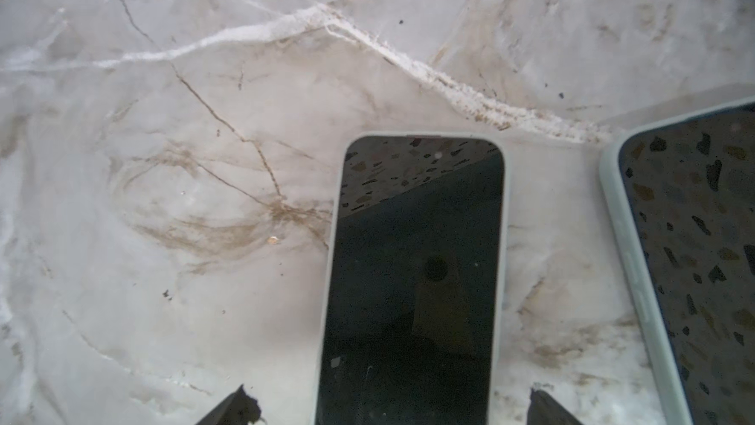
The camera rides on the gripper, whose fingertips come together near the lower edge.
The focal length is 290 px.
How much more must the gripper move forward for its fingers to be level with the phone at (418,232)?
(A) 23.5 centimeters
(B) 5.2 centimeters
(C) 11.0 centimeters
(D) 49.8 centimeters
(B)
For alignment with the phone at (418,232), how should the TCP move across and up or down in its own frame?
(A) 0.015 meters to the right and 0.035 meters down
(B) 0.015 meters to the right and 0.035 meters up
(B)
